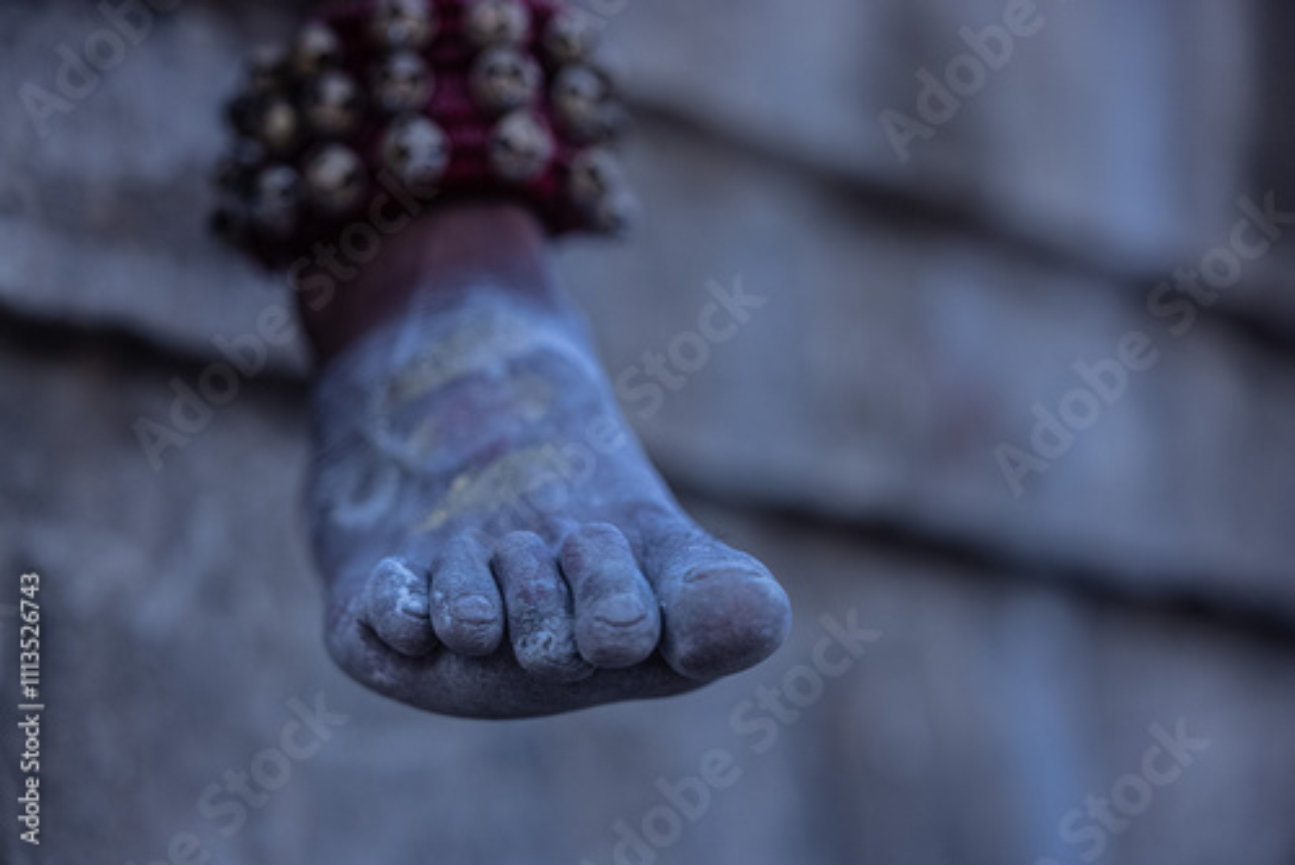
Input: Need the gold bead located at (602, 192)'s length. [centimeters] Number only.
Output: 1.4
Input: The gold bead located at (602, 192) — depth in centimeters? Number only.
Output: 41.1
